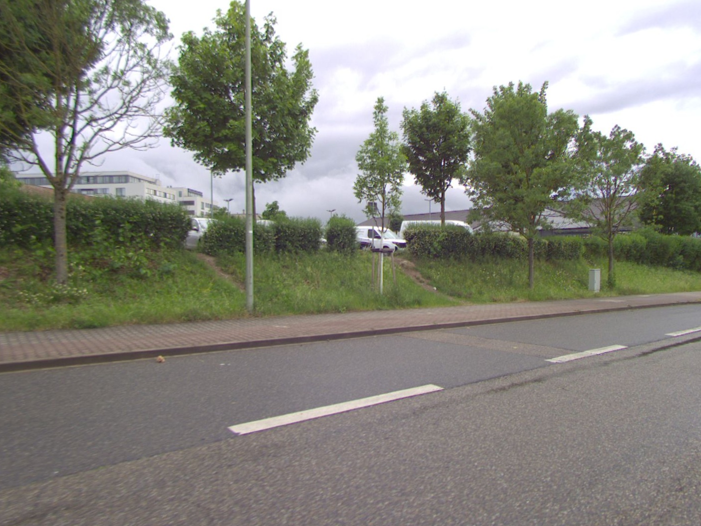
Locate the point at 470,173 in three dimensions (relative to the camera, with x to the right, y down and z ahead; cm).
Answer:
(513, -366, 2113)

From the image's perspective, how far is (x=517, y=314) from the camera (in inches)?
567

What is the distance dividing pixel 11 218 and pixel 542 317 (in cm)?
1454

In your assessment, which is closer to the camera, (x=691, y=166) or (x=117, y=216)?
(x=117, y=216)

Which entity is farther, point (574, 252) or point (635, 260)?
point (635, 260)

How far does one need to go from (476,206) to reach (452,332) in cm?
1138

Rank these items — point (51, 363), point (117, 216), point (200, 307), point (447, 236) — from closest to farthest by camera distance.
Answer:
point (51, 363) → point (200, 307) → point (117, 216) → point (447, 236)

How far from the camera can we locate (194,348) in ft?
27.5

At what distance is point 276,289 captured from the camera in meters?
15.0

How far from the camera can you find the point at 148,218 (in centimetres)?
1472

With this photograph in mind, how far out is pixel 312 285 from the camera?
1637 centimetres

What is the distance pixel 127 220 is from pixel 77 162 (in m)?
3.34

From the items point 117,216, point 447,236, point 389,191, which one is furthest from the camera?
point 447,236

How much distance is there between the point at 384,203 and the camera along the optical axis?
16416mm

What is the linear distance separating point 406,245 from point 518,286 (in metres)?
5.47

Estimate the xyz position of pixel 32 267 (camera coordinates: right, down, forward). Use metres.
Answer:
(-7.59, 0.10, 12.04)

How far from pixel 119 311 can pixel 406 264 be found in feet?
43.2

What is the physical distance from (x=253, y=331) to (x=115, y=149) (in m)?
5.49

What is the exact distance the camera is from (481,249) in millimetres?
25710

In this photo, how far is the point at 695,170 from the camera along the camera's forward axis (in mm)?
49812

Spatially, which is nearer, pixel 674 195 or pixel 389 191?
pixel 389 191

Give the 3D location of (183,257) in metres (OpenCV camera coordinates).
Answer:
(-4.97, -0.14, 14.93)

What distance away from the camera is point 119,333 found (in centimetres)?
951
